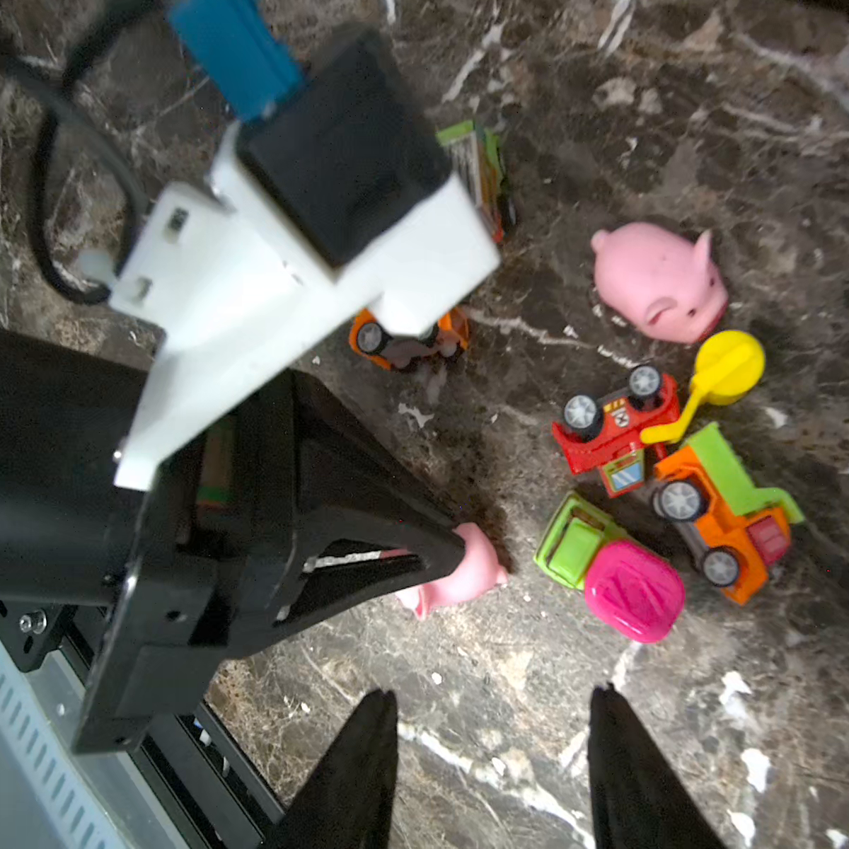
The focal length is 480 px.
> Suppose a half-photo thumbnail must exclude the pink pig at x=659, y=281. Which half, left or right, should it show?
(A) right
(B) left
(B)
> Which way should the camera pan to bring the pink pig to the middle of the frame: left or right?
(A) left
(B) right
(B)
